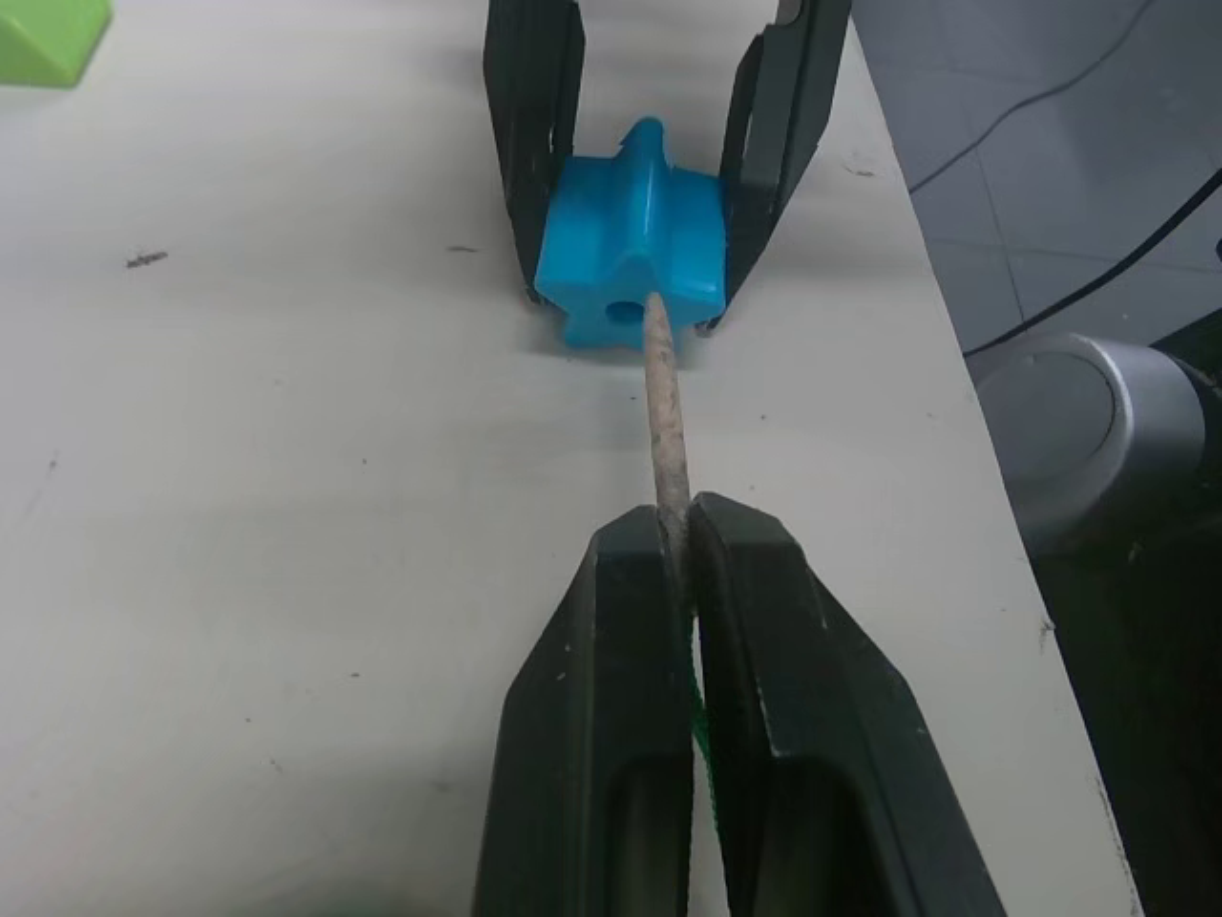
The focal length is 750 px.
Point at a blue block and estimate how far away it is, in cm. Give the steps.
Position in the image: (634, 230)
Edges: (630, 130), (630, 346)
Size in the image = 346 - 130 = 216 px
Actual size ~ 3.9 cm
Distance from the camera = focal length * actual size / size in the image = 750 * 3.9 / 216 = 13.5 cm
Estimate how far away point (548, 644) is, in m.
0.073
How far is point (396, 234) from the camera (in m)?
0.156
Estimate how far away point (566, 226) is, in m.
0.136
